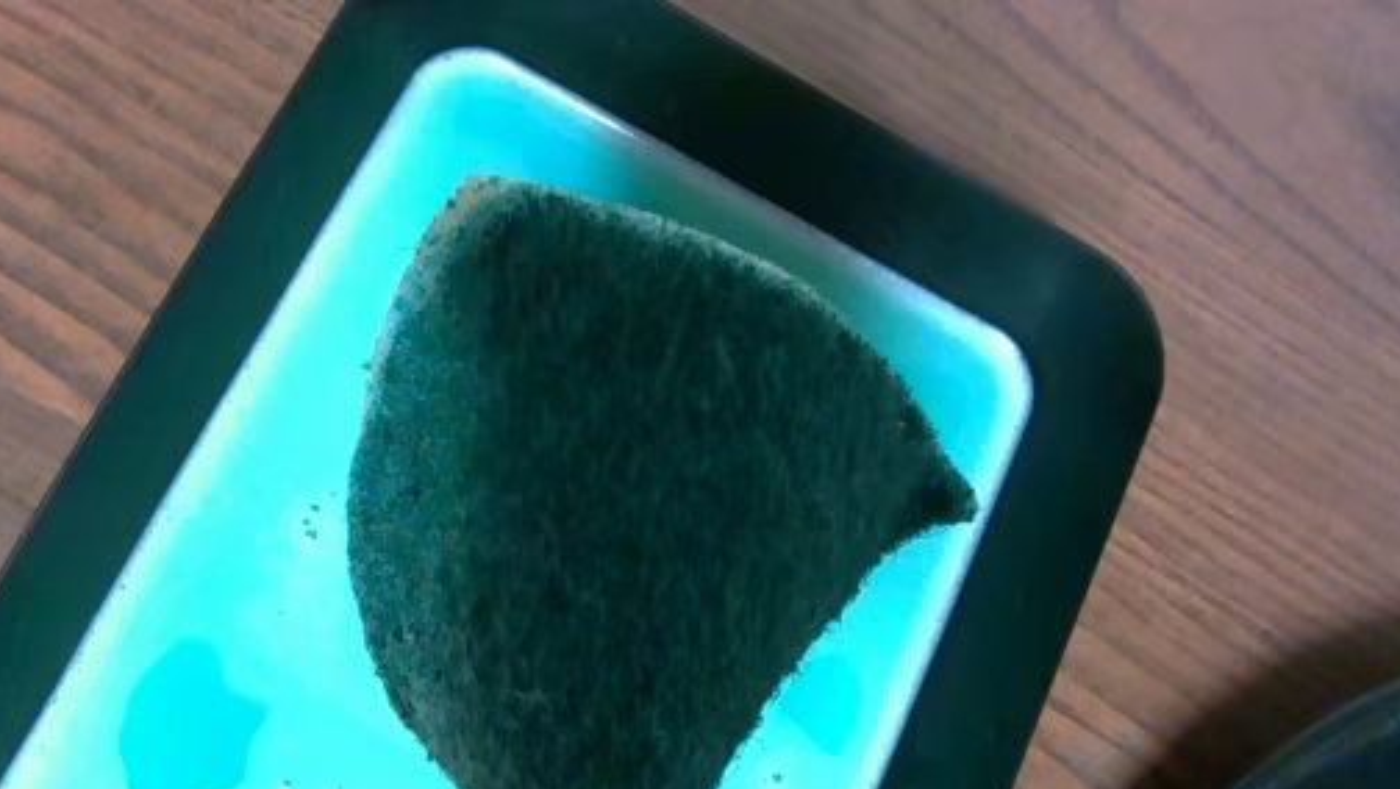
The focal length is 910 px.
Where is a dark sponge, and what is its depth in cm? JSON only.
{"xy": [651, 468], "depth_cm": 7.1}
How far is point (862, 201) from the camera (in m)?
0.207
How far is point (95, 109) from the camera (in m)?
0.205
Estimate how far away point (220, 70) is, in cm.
21.0
